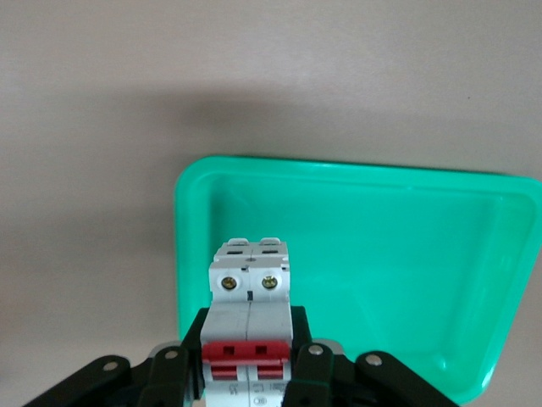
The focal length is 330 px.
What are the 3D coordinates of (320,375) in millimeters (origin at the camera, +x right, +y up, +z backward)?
(15, -53, -101)

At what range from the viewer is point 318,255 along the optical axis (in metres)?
0.33

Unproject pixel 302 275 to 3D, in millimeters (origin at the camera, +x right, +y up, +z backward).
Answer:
(30, -73, -337)

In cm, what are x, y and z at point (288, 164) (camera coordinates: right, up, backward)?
(1.3, 3.3, -27.0)

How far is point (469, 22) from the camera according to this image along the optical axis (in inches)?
10.38

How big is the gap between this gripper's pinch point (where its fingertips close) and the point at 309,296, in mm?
191

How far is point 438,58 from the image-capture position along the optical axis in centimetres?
27.2

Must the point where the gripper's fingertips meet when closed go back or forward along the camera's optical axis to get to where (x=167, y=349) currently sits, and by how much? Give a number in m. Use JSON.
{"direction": "back", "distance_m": 0.046}

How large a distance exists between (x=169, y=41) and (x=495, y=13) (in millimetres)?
264

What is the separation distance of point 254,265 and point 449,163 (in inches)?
9.49

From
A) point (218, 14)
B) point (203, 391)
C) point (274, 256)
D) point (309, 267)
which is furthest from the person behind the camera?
point (309, 267)

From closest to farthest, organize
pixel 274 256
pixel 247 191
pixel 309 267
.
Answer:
pixel 274 256, pixel 247 191, pixel 309 267

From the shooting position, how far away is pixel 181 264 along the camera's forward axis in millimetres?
304

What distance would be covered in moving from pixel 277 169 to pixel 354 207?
0.09m

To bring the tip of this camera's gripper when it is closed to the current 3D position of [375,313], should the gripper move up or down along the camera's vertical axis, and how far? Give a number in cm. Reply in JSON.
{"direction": "down", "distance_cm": 5.7}

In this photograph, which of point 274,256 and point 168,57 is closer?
point 274,256

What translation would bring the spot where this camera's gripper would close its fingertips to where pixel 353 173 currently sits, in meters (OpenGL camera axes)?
(0.077, 0.086, -0.106)

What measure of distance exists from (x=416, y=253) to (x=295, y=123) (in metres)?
0.18

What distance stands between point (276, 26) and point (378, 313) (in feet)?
0.98

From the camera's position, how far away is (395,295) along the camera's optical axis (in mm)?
346

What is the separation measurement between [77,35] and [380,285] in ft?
1.17

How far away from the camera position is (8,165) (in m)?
0.29

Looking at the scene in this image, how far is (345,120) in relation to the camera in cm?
28.7

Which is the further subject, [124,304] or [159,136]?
[124,304]

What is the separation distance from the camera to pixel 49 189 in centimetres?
30.2

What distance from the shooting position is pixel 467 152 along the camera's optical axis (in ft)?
0.98

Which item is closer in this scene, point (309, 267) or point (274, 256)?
point (274, 256)
